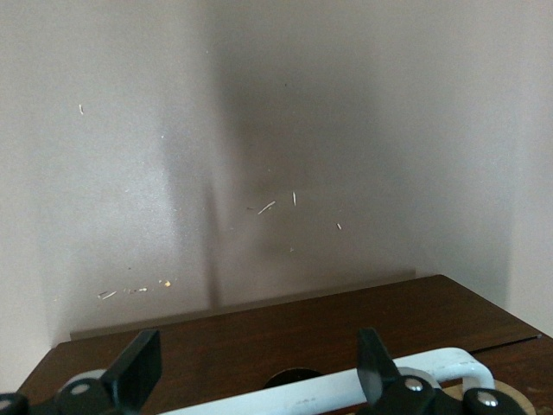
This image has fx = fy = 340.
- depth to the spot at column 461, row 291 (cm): 28.1
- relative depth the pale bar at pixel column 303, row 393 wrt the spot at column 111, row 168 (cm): -9.9
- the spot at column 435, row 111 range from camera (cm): 28.7
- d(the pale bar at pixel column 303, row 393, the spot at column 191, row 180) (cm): 17.1
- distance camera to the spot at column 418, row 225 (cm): 30.5
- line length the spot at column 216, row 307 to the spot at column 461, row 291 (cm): 20.7
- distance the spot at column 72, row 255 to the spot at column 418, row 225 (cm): 28.9
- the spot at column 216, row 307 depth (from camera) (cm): 28.1
